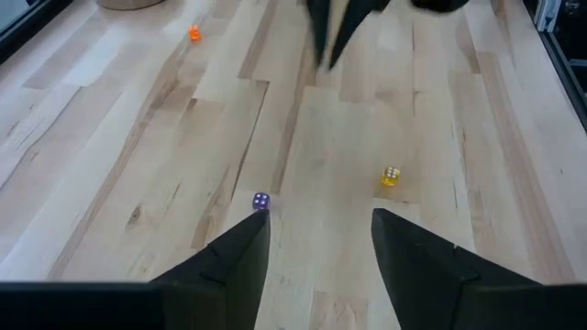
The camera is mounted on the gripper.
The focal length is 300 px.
**Question:** Sighting down the gripper, is the tiny yellow die near (x=390, y=177) within 40 millimeters of that line?
**Answer:** No.

**Question:** Find the left/right offset of the tiny purple die near (x=261, y=198) relative to the tips of the gripper. [millimeters] A rough figure will do.
**Answer:** The lateral move that lines the hand up with the tiny purple die near (x=261, y=198) is 43 millimeters left.

**Question:** What is the remaining forward travel for the fingers to reach the tiny yellow die near (x=390, y=177), in millimeters? A rough figure will do.
**Answer:** The approach depth from the fingertips to the tiny yellow die near (x=390, y=177) is about 167 millimeters.

**Question:** From the fingertips, how far forward (along the gripper axis) is the tiny purple die near (x=261, y=198), in millimeters? A rough figure will do.
**Answer:** In the pointing direction, the distance still to close between the jaws and the tiny purple die near (x=261, y=198) is 154 millimeters.

